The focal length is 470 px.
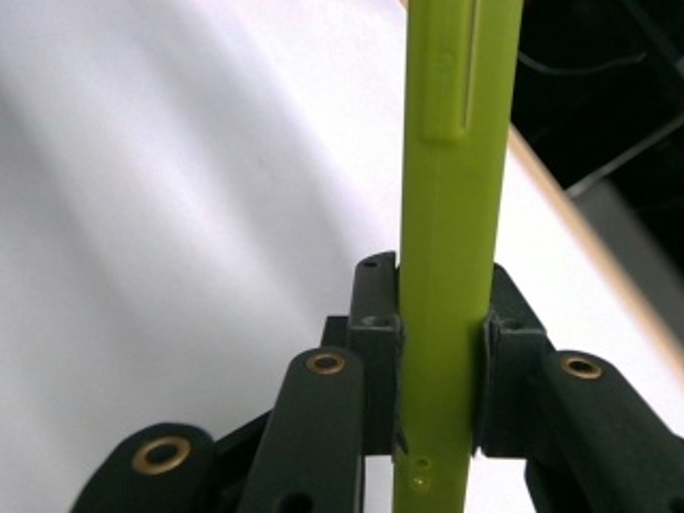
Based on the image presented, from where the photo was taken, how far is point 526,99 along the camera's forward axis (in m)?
1.396

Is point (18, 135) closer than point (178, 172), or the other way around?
point (18, 135)

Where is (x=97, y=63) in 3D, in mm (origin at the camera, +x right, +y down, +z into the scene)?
(-92, -73, 183)

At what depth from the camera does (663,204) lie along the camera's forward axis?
1435 mm

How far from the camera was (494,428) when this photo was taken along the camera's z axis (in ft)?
0.245

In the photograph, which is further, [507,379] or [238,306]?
[238,306]

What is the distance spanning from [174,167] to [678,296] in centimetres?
171.0

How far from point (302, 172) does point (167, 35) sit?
0.275 feet

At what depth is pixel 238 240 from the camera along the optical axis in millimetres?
179

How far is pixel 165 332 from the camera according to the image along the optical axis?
5.80 inches

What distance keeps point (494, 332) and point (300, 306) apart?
11.5 cm

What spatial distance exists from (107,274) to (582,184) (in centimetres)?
159.2

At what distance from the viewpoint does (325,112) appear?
0.826ft

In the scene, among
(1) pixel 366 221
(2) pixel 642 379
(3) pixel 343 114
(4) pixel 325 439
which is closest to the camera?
(4) pixel 325 439

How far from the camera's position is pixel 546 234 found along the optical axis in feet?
1.089

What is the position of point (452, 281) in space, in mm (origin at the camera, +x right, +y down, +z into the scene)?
(18, 4, 73)

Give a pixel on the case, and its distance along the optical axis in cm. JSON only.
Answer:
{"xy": [456, 193], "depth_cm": 7.0}

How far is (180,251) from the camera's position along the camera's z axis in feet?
0.536
